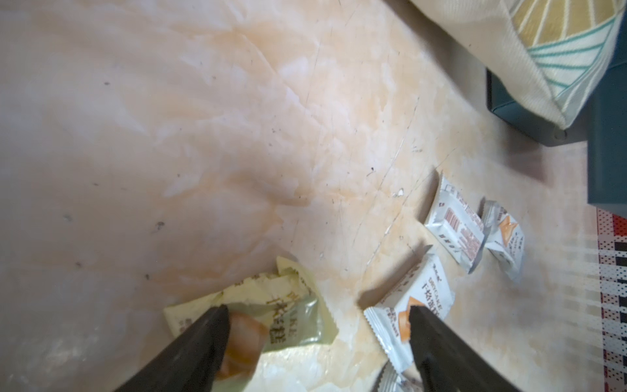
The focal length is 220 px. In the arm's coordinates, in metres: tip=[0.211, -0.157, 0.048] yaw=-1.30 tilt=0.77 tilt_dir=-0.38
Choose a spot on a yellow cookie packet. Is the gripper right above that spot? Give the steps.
Yellow cookie packet: at (288, 298)
Going straight down, the gripper lands at: (301, 306)
Error right in the picture ≈ -0.006 m
Error up in the picture ≈ 0.005 m
Picture right, in the arm's axes = (cos(yaw), sin(yaw)) = (cos(-1.30), sin(-1.30)) = (0.267, -0.964)
Picture up, in the arm's axes = (-sin(yaw), cos(yaw)) = (0.964, 0.267)
Move = error right × picture right + error up × picture up = -0.006 × (0.267, -0.964) + 0.005 × (0.964, 0.267) = (0.003, 0.007) m
Target = tip + move = (0.211, -0.157) + (0.003, 0.007) = (0.214, -0.150) m
Length of the move = √(0.003² + 0.007²) = 0.008 m
Lined up (within 0.02 m)? 0.008 < 0.02, so yes
